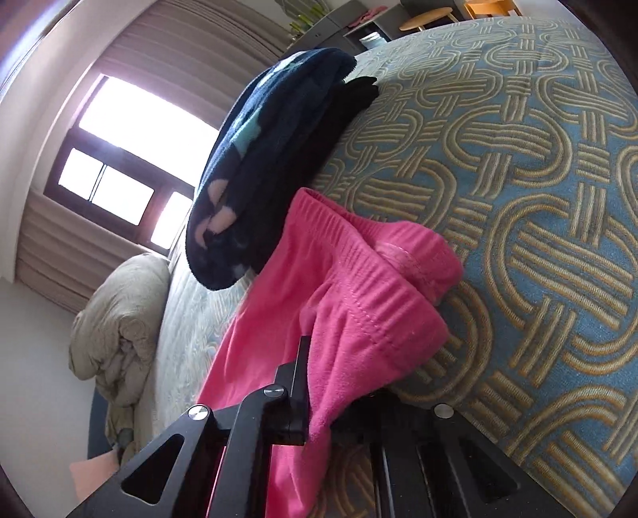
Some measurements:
Give a pixel on any pants, and its distance along the optical axis in millimeters. Not visible? Then just say 'N/A'.
Answer:
(x=359, y=319), 84 millimetres
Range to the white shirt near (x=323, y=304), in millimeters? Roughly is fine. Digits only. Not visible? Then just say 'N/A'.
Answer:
N/A
distance camera pixel (x=353, y=340)
I need it in millimeters. Roughly is fine. Digits only.
Answer:
82
